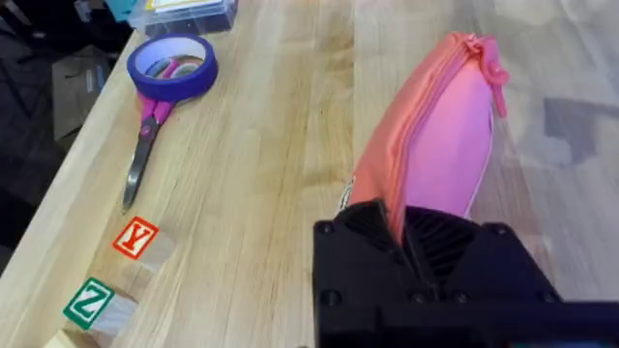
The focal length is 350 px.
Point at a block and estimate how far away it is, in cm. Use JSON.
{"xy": [145, 245], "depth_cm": 27.7}
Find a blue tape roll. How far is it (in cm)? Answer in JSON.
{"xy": [170, 44], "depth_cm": 42.9}
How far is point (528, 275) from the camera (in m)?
0.110
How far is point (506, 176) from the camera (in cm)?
28.9
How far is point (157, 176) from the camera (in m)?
0.353
